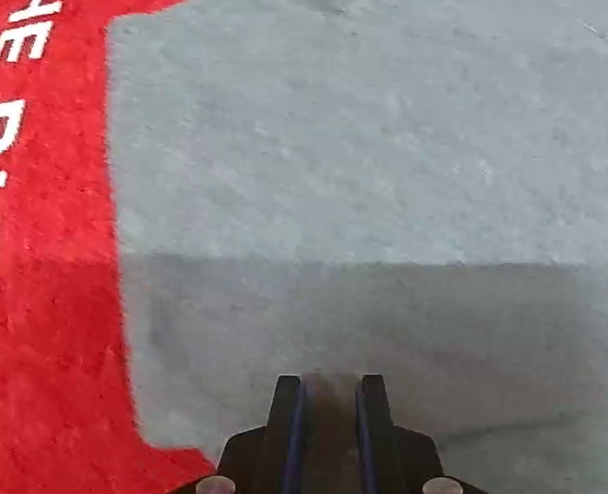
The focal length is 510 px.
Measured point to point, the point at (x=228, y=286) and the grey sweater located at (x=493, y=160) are 3.8 inches apart.
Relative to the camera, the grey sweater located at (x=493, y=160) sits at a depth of 6.3 inches.
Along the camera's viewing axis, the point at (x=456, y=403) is 5.5 inches out.
